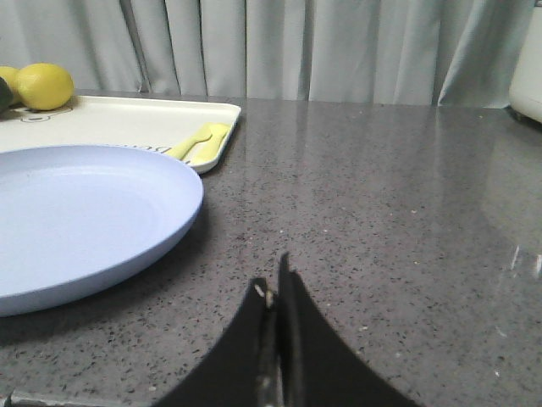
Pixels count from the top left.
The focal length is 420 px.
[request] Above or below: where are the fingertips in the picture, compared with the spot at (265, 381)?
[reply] Above
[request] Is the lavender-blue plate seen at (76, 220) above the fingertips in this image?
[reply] Yes
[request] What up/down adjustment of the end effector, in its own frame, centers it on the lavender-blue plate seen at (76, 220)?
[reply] Down: 6.1 cm
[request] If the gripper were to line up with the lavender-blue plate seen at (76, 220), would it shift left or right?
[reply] Left
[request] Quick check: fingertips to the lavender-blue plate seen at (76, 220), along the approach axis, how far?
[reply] 19.3 cm
